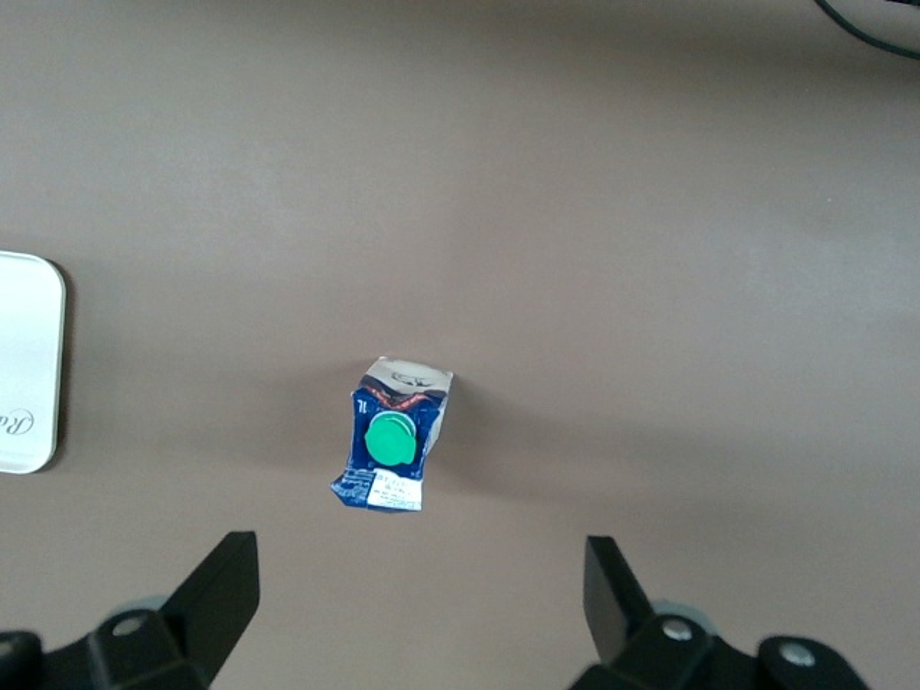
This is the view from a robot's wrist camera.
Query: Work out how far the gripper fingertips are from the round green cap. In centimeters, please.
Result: roughly 18cm
